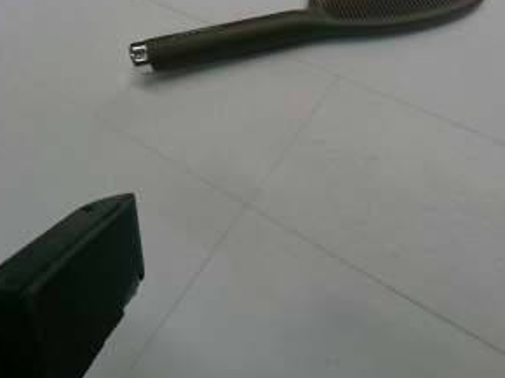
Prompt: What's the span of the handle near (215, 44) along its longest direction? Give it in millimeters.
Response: about 112 mm

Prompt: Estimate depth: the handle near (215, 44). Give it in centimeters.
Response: about 21.6 cm

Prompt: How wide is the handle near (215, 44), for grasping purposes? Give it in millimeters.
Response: about 18 mm

